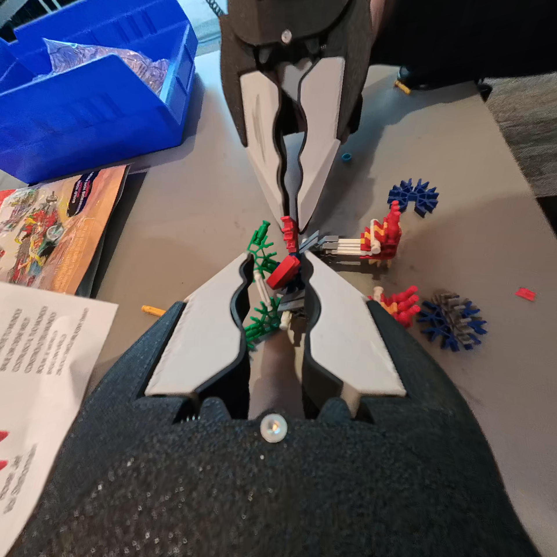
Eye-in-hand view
Measured in 3D, the distance from the spot at pixel <136, 140> to the spot at pixel <344, 235> is 11.6 in.
The spot at pixel <136, 140> is more remote from the camera than the spot at pixel <401, 250> by 4.4 in.
The distance between the lens and the spot at pixel <62, 350> is 4.1 in.
Between the spot at pixel <322, 130> and the spot at pixel <499, 61>, the object deeper in the scene is the spot at pixel <499, 61>.
As for the spot at pixel <344, 235> and the spot at pixel <327, 347>, the farther away is the spot at pixel <344, 235>.
The spot at pixel <401, 250> and the spot at pixel <499, 61> are 8.2 in apart.
